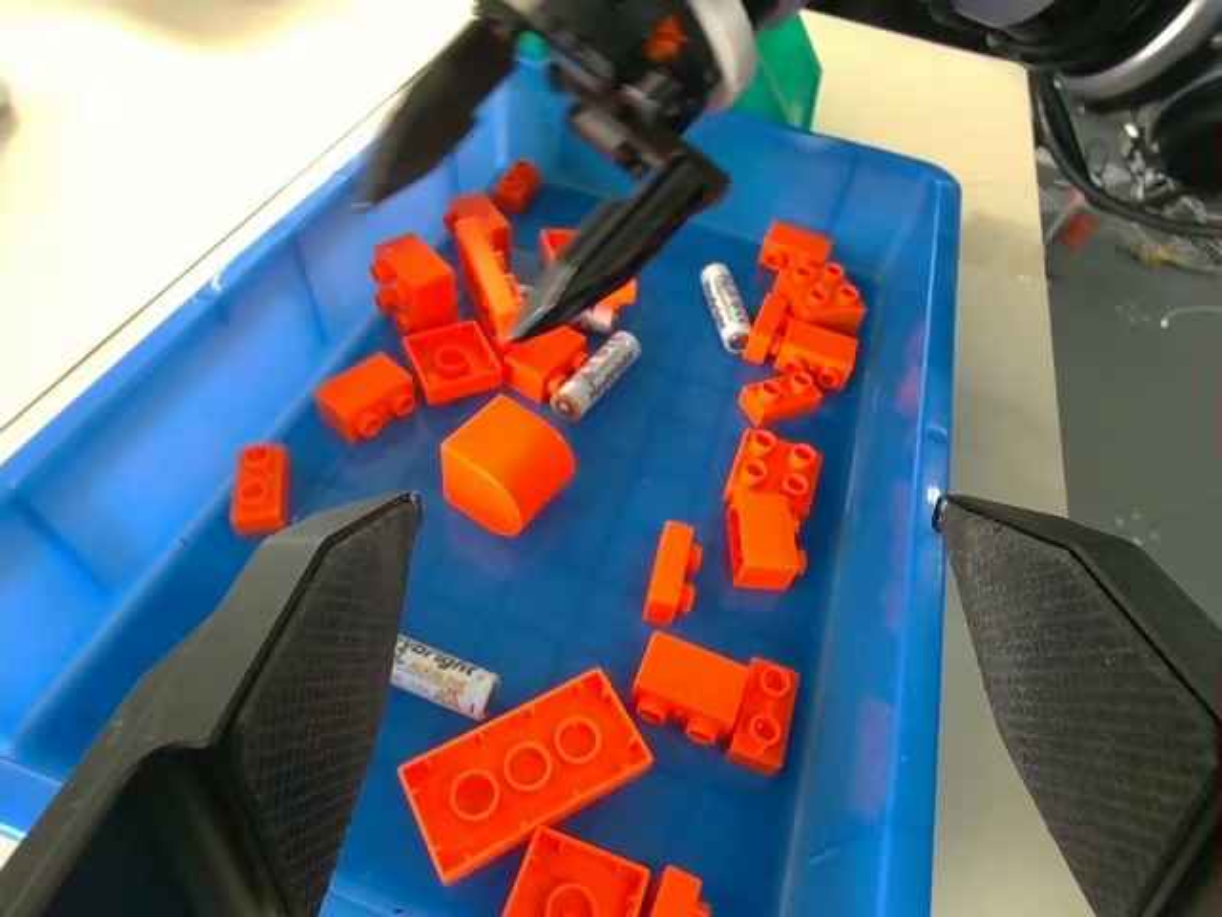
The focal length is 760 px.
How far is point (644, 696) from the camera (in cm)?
20.5
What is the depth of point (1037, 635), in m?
0.08
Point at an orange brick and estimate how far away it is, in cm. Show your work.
Pixel: (558, 753)
Endpoints: (421, 826), (631, 721)
Apparent span = sqrt((631 - 421)**2 + (826 - 721)**2) = 235 px
Physical span ~ 5.8 cm
Depth = focal length * physical span / apparent span = 760 * 5.8 / 235 = 18.8 cm
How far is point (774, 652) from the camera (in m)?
0.23
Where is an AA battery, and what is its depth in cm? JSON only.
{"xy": [732, 319], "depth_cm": 30.6}
